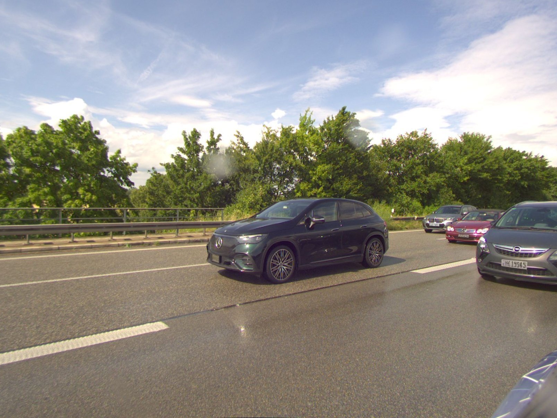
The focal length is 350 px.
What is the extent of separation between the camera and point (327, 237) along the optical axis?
751cm

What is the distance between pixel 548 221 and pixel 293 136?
17.7 meters

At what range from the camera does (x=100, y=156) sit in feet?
70.1

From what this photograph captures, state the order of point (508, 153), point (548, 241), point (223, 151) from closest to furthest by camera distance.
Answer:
point (548, 241), point (223, 151), point (508, 153)

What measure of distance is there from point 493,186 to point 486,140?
6494 mm

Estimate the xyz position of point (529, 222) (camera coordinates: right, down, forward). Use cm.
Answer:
(608, 32, 883)

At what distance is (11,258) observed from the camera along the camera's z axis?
28.7 feet

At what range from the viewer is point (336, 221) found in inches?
308

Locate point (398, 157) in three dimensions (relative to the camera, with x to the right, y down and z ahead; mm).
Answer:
(13568, -5599, 40074)

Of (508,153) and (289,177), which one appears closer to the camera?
(289,177)

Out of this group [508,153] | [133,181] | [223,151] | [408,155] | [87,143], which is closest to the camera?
[87,143]

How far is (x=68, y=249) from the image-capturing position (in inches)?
433

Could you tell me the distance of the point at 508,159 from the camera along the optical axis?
4869cm

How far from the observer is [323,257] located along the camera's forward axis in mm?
7388

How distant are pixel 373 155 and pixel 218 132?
16865mm

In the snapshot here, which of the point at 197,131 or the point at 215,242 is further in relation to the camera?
the point at 197,131

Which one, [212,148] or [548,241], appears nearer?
[548,241]

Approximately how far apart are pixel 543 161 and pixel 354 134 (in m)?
40.7

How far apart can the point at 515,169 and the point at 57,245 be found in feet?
173

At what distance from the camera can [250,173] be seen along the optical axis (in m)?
23.6

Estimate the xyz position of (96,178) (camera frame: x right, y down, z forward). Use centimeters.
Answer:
(-1043, -168, 1915)

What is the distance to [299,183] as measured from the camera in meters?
24.6

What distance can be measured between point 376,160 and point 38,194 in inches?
1056
